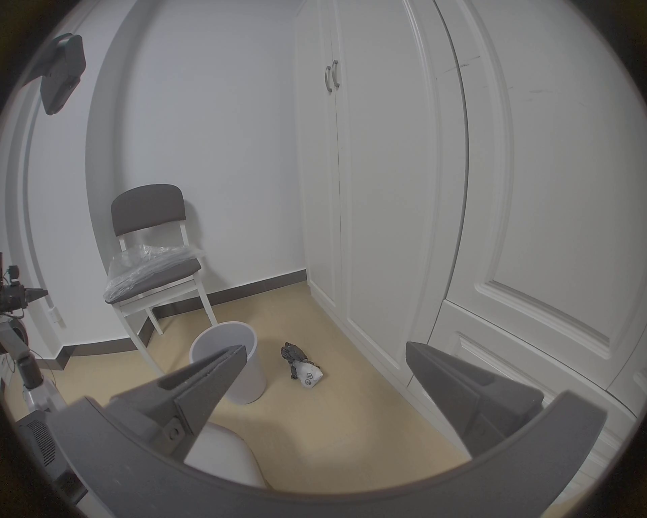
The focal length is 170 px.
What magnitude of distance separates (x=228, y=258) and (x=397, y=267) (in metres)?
0.990

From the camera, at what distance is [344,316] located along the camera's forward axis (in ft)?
2.423

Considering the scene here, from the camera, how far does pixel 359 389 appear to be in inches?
21.41

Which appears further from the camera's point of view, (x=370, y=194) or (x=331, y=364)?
(x=331, y=364)

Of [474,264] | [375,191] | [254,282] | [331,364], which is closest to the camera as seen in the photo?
[474,264]

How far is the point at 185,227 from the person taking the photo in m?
0.838

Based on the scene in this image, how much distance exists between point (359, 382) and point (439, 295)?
1.557 ft

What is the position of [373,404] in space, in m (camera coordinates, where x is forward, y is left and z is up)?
(0.483, -0.173, -0.498)

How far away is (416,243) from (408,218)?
0.059 m

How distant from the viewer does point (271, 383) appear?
57.1 cm

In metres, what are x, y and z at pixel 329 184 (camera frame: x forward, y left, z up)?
(0.613, -0.023, 0.278)

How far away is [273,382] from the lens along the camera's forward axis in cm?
57.5

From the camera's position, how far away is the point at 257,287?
1.177 metres

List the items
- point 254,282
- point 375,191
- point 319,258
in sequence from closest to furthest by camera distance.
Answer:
point 375,191 < point 319,258 < point 254,282

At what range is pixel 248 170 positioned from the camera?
35.69 inches

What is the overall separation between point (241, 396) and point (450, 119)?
2.909ft

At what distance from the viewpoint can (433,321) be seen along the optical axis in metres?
0.343

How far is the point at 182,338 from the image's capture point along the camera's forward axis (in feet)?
2.446

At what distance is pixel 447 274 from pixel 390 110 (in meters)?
0.378

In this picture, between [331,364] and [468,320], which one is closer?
[468,320]

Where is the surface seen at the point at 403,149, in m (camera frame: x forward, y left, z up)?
(0.315, -0.172, 0.235)

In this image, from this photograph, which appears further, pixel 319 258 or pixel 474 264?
pixel 319 258

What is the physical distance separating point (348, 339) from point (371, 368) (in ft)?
0.613
